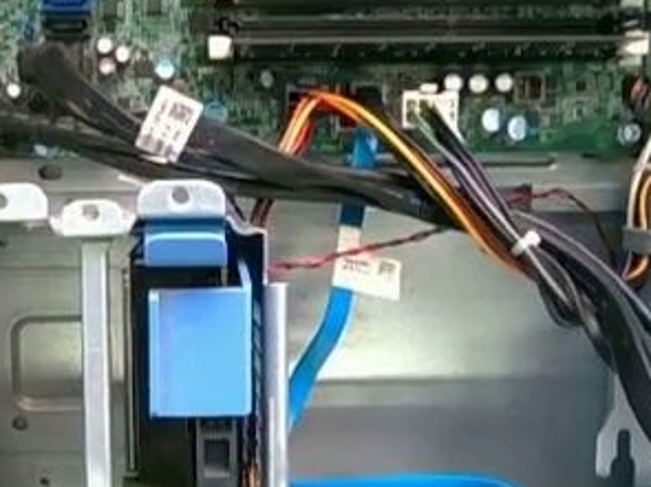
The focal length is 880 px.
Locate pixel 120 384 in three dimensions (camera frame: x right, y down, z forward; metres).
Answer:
(-0.043, 0.030, 0.178)

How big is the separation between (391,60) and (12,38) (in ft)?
0.434

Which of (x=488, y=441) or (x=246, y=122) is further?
(x=488, y=441)

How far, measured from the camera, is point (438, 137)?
287 millimetres

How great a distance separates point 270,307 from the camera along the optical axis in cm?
18.8

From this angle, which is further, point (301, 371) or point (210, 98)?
point (210, 98)

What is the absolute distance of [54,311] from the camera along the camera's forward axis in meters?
0.320

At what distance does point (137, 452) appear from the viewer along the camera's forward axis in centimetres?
17.9

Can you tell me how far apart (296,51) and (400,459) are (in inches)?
6.39

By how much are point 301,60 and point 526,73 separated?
0.079 m

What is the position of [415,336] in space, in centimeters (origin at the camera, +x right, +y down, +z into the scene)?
(3.4, 3.6, 34.7)

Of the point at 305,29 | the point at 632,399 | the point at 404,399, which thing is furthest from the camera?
the point at 404,399

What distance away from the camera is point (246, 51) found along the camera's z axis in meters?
0.293

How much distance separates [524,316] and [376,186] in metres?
0.113

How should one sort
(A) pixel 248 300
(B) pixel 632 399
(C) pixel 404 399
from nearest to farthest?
(A) pixel 248 300 < (B) pixel 632 399 < (C) pixel 404 399

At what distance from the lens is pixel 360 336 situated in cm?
34.4

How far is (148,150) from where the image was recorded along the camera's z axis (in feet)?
0.806

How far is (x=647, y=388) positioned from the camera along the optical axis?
23.9 cm

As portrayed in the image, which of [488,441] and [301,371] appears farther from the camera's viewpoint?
[488,441]

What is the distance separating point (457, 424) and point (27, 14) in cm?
22.3

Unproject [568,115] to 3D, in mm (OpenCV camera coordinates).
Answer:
(85, -45, 332)

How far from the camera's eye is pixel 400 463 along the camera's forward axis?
1.145ft

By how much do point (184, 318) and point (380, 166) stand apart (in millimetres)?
135
